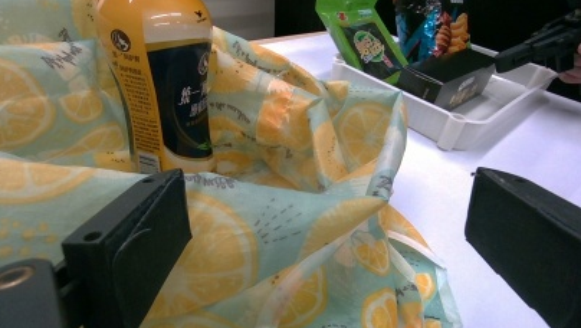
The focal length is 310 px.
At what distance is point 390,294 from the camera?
16.4 cm

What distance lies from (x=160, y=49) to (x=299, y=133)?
94 millimetres

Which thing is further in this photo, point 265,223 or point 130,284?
point 265,223

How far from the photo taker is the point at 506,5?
565mm

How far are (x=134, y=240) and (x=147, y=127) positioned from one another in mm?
144

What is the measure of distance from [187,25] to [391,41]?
0.37 m

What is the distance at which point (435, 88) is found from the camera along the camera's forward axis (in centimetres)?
33.0

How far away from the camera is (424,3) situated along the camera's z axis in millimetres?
444

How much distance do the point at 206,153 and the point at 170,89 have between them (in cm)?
5.6

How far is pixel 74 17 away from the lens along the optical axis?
186 millimetres

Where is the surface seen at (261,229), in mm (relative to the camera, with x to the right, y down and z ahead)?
(-10, 22, 104)

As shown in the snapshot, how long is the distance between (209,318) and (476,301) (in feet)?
0.56

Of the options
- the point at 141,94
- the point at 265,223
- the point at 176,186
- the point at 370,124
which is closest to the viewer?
the point at 176,186

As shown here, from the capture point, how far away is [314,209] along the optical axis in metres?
0.10

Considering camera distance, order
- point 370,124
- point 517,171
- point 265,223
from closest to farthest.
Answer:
point 265,223
point 370,124
point 517,171

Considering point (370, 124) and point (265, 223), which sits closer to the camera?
point (265, 223)

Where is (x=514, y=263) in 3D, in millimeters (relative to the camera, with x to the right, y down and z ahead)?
(55, 25, 76)

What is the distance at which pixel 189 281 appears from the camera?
9.0 cm

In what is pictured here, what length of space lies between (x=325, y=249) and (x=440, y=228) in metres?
0.17

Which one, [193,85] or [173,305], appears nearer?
[173,305]

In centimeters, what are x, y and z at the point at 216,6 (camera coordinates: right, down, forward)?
(-37.2, -79.1, 156.0)

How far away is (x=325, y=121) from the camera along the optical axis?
7.64 inches

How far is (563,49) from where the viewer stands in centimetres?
37.4
